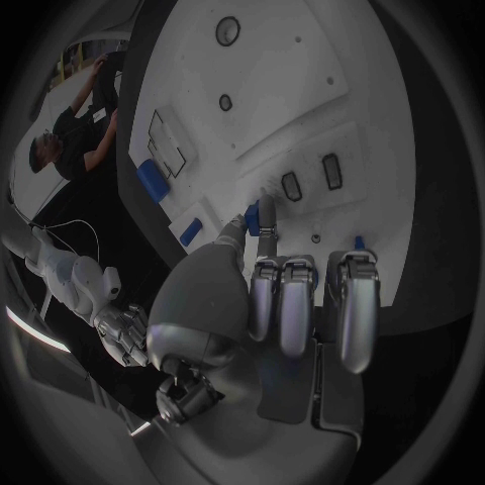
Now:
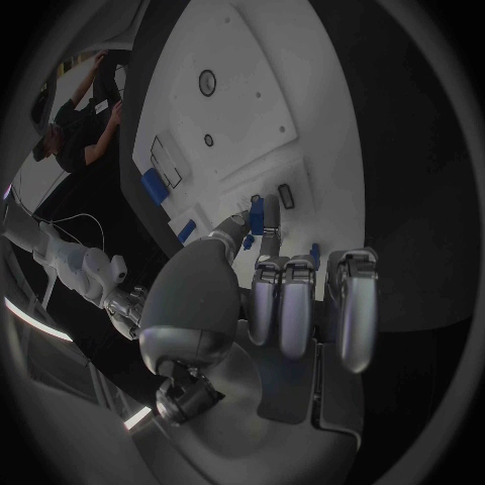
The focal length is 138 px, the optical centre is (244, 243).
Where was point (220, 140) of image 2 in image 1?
[242, 100]
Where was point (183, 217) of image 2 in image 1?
[186, 216]
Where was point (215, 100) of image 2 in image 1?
[237, 50]
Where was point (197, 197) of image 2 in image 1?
[204, 189]
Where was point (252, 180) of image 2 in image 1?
[284, 152]
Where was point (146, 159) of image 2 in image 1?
[143, 148]
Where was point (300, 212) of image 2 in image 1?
[348, 193]
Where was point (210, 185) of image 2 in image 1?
[223, 169]
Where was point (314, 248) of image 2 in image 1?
[359, 241]
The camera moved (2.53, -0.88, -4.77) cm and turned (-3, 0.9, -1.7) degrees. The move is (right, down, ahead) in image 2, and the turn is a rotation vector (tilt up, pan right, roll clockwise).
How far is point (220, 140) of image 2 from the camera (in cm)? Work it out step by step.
In image 1: (242, 100)
Lens distortion: too large to triangulate
Depth by eye ≈ 13.2 cm
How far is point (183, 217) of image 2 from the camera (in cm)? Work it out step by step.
In image 1: (186, 216)
Lens distortion: small
Without the rotation = (186, 216) rotated by (3, -0.9, 1.7) degrees = (184, 206)
Parallax in y = 206 − 217 = -11 px
Pixels from centre = 206 − 243 = -37 px
Depth = (focal length × move down − pixels from centre × move ahead) ÷ parallax = (138 × (-0.88) − (-37) × (-4.77)) ÷ (-11) = (-121.44 − 176.49) ÷ (-11) = -297.93 ÷ (-11) = 27.1 cm
